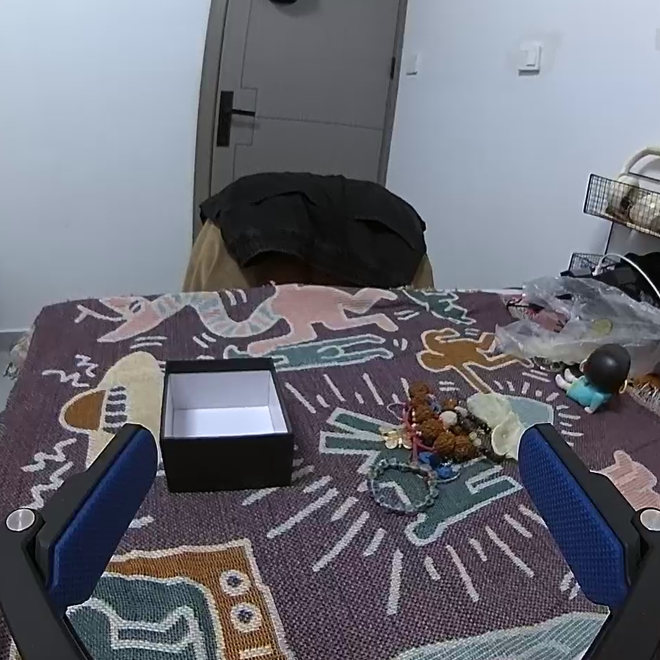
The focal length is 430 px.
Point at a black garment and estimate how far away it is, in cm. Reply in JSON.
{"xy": [349, 228], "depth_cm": 91.0}
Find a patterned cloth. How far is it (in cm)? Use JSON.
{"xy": [302, 603], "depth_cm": 23.6}
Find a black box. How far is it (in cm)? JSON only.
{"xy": [208, 444], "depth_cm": 30.0}
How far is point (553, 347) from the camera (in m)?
0.529
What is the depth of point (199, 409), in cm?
41.6
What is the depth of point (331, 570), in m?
0.265
